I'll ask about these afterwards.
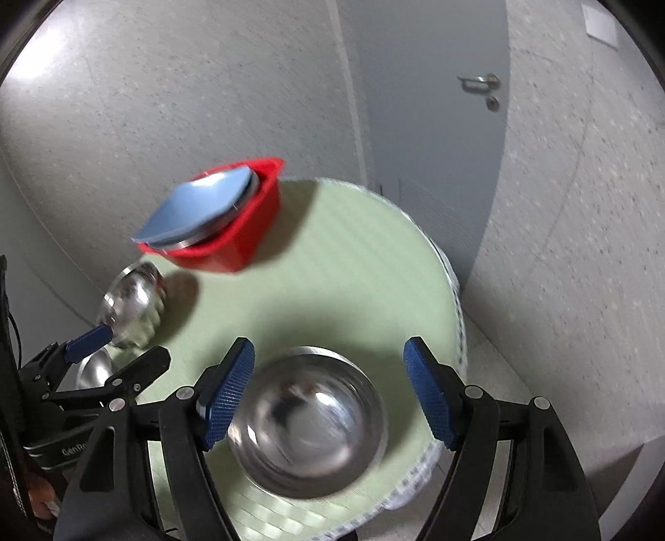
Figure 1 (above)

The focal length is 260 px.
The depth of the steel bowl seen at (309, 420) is 176mm.
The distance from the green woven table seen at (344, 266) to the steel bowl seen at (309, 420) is 194mm.
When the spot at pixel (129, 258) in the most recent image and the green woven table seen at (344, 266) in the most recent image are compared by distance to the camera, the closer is the green woven table seen at (344, 266) in the most recent image.
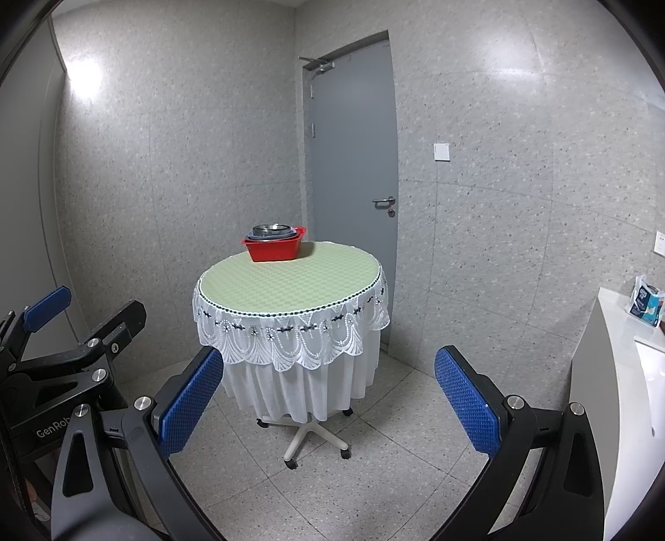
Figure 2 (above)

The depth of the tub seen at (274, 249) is 877mm.
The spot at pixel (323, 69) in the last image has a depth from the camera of 1499mm.
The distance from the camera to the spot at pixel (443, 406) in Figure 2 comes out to 1244mm.
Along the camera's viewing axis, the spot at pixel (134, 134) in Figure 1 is 805mm out.
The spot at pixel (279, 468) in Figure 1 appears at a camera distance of 156mm.
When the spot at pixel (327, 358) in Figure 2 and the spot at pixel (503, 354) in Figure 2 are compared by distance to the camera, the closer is the spot at pixel (327, 358) in Figure 2.
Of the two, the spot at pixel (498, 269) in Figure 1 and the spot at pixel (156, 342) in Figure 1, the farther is the spot at pixel (498, 269) in Figure 1.
